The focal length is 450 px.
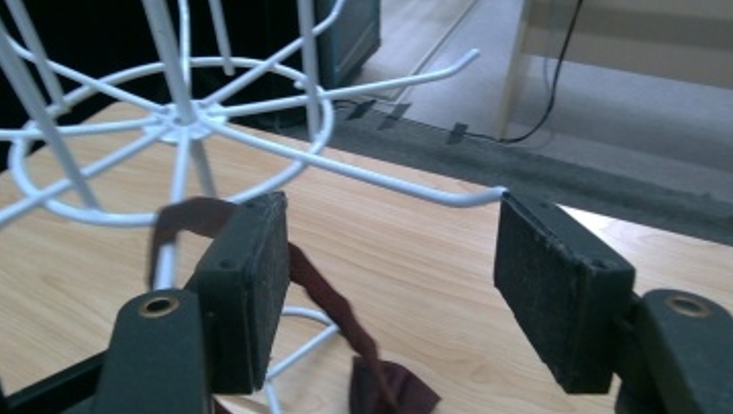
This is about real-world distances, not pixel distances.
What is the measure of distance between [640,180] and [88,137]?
5.104 ft

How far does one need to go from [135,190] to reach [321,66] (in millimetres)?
1325

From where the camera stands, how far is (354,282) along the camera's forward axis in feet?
1.15

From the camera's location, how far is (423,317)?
325 millimetres

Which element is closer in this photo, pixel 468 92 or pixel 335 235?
pixel 335 235

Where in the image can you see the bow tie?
(391, 396)

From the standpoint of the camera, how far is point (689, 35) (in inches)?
46.36

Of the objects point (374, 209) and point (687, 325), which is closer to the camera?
point (687, 325)

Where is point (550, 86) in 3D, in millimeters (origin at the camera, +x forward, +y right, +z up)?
(1886, 779, 512)

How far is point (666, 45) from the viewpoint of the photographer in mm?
1214

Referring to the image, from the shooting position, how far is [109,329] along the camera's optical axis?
32.0cm

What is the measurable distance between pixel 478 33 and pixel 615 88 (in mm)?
752

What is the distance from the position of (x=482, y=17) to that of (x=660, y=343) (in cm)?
272.4

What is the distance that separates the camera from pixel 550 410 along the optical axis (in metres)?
0.28

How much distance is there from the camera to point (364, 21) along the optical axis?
77.53 inches

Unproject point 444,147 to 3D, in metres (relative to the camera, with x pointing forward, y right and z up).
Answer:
(1.608, 0.280, 0.214)

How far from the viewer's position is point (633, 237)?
37.8 cm

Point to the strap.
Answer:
(329, 296)

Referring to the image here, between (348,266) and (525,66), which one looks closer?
(348,266)
